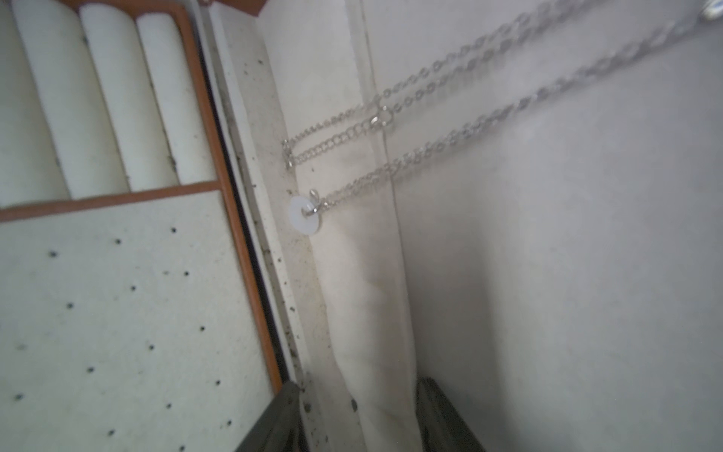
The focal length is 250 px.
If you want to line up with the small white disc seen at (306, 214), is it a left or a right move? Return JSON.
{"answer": "left"}
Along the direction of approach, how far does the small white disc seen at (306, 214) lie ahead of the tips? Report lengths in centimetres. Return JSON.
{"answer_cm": 3.6}
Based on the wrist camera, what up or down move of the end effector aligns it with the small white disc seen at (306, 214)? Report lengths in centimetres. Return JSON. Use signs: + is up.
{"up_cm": 5.0}
